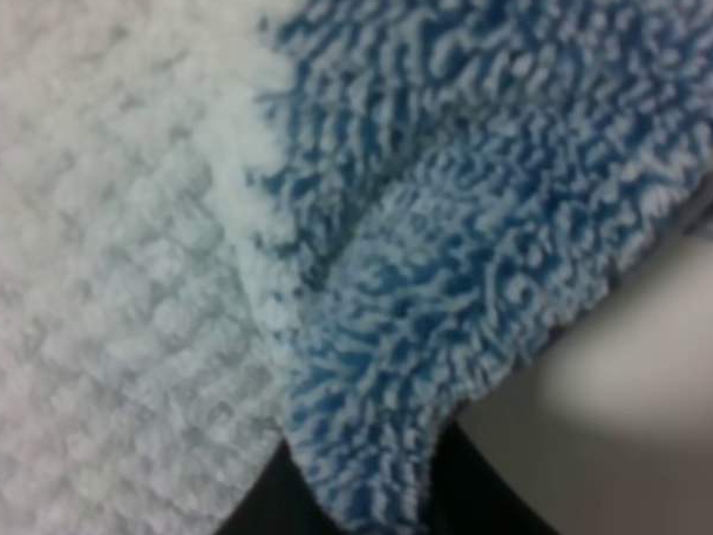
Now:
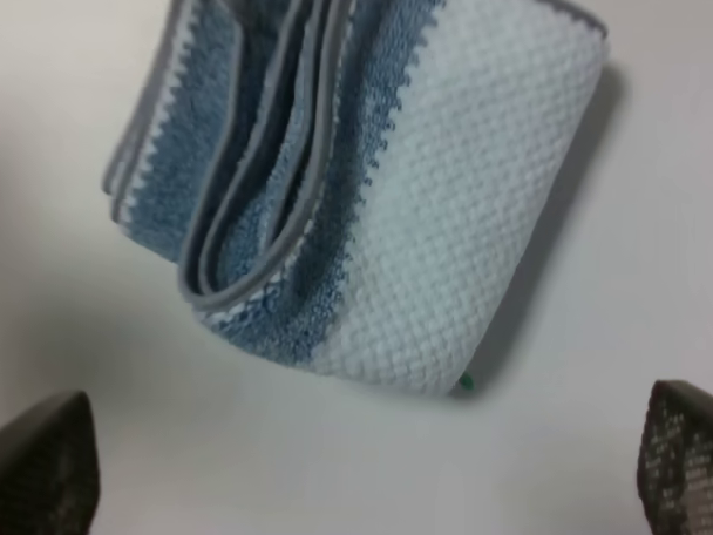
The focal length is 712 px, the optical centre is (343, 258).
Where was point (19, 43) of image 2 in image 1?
out of view
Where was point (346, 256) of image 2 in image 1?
out of view
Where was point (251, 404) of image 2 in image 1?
out of view
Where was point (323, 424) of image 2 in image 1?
out of view
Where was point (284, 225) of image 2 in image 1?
out of view
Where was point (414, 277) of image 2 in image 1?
out of view
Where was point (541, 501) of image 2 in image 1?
out of view
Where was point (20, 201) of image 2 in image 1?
out of view
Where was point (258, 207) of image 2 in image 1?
out of view
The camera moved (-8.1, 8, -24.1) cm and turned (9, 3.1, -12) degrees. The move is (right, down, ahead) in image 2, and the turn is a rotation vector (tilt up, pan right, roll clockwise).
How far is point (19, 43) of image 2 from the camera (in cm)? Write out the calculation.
Same point in image 1: out of view, so can't triangulate
Estimated depth ~ 35.5 cm
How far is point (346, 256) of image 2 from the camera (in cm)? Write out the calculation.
Same point in image 1: out of view, so can't triangulate
Estimated depth ~ 28.4 cm
